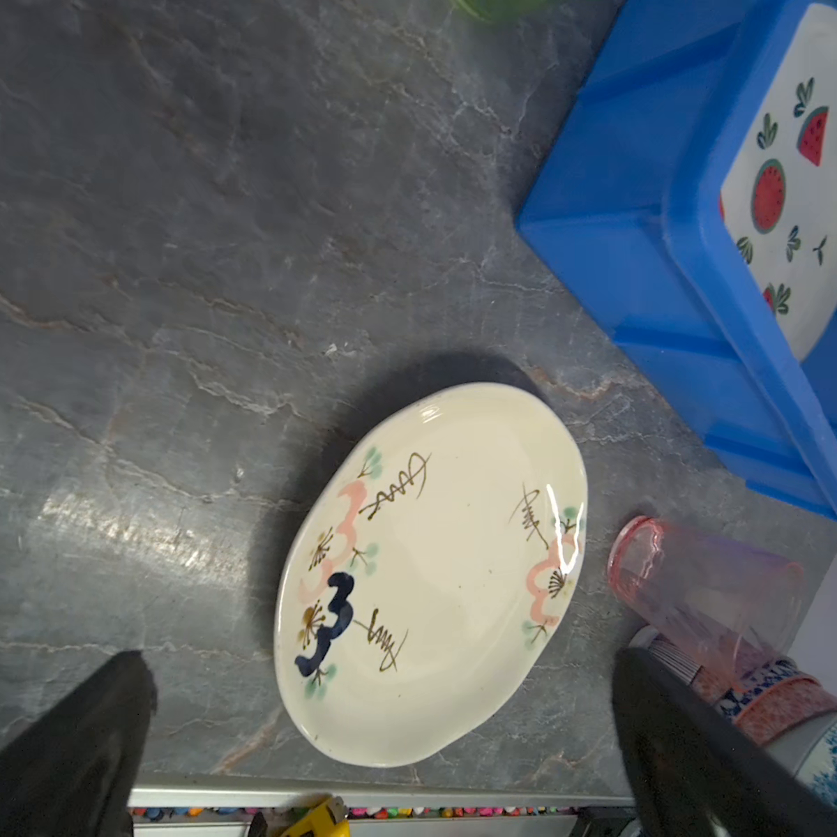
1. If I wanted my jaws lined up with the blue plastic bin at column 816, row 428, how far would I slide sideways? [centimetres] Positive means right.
+22.6
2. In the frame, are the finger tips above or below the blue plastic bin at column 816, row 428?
below
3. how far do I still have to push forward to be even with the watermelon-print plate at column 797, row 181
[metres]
0.264
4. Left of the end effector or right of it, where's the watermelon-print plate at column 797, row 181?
right
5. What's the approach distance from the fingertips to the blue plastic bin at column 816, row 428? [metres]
0.144
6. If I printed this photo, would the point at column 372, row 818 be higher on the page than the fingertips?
no
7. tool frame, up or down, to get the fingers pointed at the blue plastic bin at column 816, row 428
down
